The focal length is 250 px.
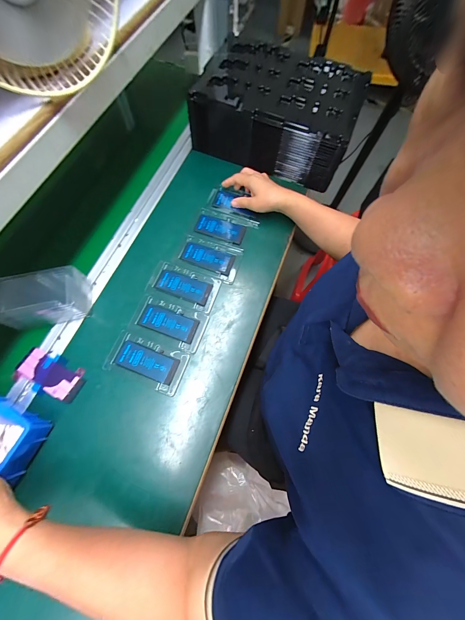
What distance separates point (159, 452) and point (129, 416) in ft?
0.240

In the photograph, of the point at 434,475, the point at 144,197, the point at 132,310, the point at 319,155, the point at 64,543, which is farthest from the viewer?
the point at 144,197

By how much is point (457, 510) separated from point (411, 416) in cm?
4.5

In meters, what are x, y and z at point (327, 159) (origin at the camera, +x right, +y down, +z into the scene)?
(0.192, -0.305, 0.507)

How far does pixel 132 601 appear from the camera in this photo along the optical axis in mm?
238

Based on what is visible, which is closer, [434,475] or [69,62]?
[434,475]

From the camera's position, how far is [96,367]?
419 millimetres

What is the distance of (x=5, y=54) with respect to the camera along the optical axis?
294 millimetres

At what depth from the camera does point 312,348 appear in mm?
291

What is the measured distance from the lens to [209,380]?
0.425 m

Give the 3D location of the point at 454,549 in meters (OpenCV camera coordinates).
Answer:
(0.108, 0.116, 0.121)

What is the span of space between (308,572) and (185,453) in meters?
0.257

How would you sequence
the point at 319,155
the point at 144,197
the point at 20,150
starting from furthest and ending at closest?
the point at 144,197 → the point at 319,155 → the point at 20,150

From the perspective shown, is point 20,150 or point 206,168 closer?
point 20,150

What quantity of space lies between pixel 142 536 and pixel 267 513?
0.419m

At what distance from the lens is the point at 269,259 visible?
1.669ft

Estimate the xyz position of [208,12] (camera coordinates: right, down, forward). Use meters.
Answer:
(-0.052, -0.639, 0.537)

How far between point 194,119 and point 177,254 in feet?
0.978

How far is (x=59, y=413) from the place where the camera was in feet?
1.301

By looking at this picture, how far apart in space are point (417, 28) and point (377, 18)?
5.659 feet

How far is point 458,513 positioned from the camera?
4.93 inches

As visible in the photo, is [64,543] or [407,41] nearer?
[64,543]

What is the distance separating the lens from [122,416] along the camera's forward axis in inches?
16.03
